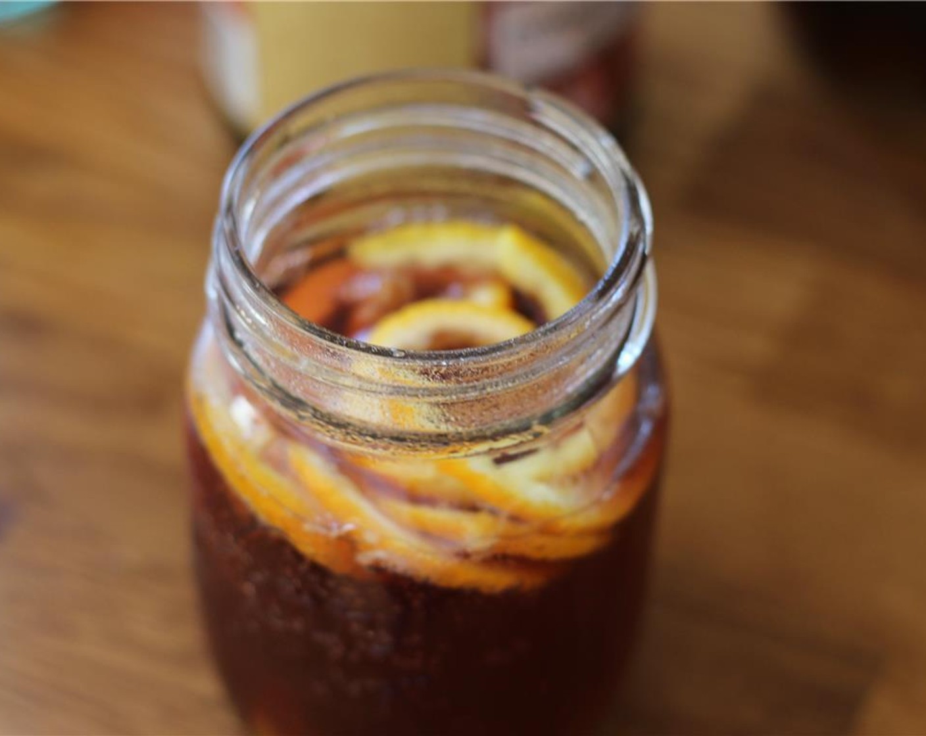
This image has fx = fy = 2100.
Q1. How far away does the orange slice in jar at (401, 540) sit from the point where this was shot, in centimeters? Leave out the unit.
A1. 38.8

